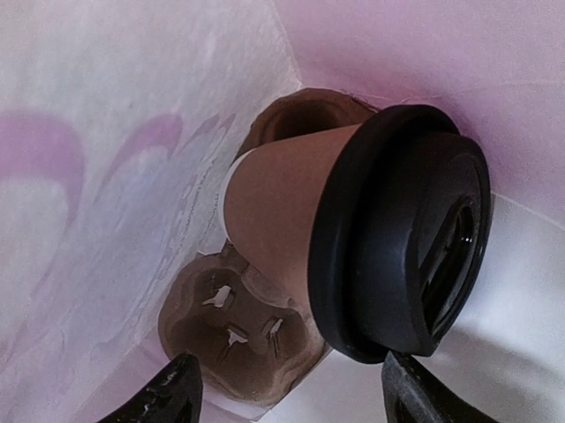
Input: Is the surface at x=432, y=404 nearer than 5 inches to the camera or not?
Output: yep
Input: Quick one: depth of the surface at x=418, y=380? Report lengths in inches.
Output: roughly 2.7 inches
Input: I'm checking: the surface at x=409, y=374 further than 1 inch from the camera?
Output: yep
